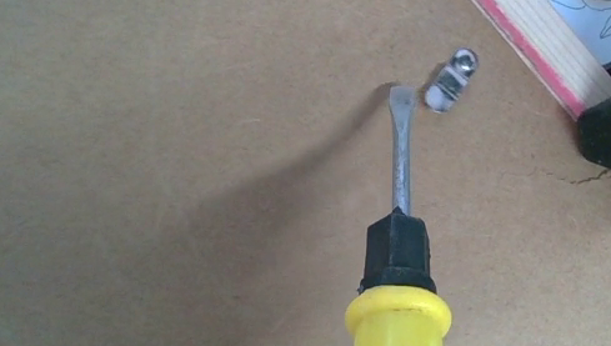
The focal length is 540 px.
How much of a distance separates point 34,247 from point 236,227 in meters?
0.05

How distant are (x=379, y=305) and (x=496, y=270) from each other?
0.248 ft

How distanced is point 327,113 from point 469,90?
4.2cm

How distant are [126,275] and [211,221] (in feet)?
0.08

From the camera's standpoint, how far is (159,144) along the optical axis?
14.6 centimetres

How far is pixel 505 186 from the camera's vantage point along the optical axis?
0.505ft

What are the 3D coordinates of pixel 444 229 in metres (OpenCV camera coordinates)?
(0.040, 0.016, 0.151)

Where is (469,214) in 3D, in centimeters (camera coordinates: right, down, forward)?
(4.8, 1.2, 15.2)

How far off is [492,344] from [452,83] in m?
0.08

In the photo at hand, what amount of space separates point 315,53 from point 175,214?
57mm

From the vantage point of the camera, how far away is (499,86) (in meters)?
0.16

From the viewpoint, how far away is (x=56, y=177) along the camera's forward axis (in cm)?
14.4

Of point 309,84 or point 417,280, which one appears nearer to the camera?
point 417,280

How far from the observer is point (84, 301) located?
14.0 cm

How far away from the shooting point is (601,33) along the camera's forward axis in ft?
0.57

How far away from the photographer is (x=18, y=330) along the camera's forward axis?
0.455 feet

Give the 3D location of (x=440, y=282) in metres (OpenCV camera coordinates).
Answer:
(0.039, 0.031, 0.149)

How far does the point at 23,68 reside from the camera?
0.15 meters

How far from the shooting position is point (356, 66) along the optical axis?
15.3cm

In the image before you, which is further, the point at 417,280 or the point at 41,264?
the point at 41,264
